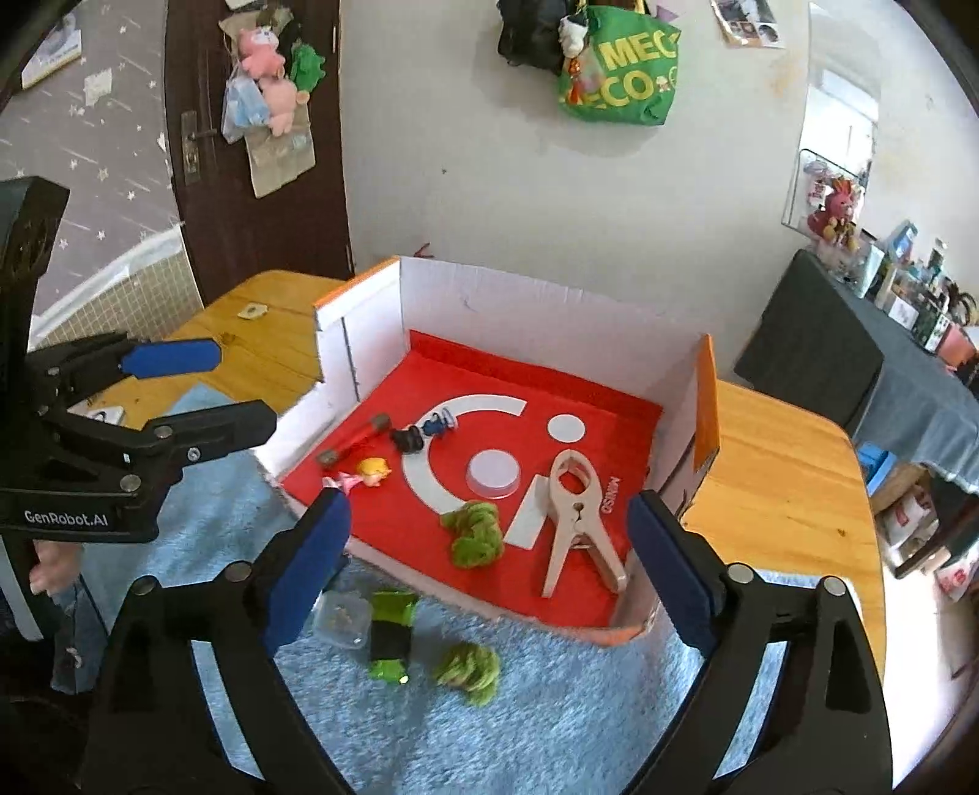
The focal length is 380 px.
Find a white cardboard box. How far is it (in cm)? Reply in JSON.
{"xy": [620, 346], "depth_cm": 27.9}
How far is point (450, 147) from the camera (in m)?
1.073
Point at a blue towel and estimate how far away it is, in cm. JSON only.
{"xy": [576, 716], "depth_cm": 15.1}
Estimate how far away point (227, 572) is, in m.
0.065
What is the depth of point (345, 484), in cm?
24.1
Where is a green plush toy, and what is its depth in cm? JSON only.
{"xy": [477, 545], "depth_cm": 20.7}
